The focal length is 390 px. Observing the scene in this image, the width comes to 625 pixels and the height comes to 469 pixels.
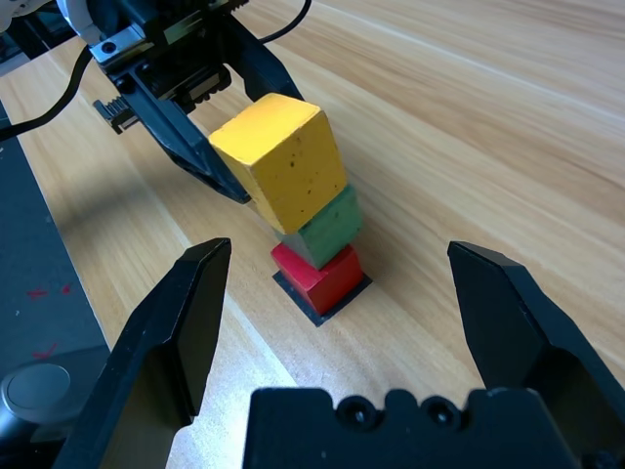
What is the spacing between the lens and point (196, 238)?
0.315 metres

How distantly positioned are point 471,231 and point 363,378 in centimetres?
12.4

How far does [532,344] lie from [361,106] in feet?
1.037

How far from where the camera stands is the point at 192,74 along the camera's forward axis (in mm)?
208

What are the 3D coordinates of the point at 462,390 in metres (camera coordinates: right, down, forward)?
(0.086, 0.087, 0.211)

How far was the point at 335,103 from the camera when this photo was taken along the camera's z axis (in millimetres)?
377

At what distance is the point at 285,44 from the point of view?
457 mm

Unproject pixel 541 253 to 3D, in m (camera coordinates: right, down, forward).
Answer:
(0.150, 0.013, 0.244)

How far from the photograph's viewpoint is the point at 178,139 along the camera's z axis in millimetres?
176

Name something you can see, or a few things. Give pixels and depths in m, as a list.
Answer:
- yellow block (298,172): 0.171 m
- green block (332,229): 0.216 m
- red block (320,277): 0.228 m

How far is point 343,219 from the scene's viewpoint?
21.8 centimetres

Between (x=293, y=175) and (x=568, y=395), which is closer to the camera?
(x=568, y=395)

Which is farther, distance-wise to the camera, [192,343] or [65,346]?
[65,346]

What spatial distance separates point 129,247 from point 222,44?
0.643 ft

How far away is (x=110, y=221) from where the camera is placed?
0.350 m

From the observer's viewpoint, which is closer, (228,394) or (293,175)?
(293,175)

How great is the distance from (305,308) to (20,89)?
1.900ft

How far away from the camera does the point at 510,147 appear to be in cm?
29.6
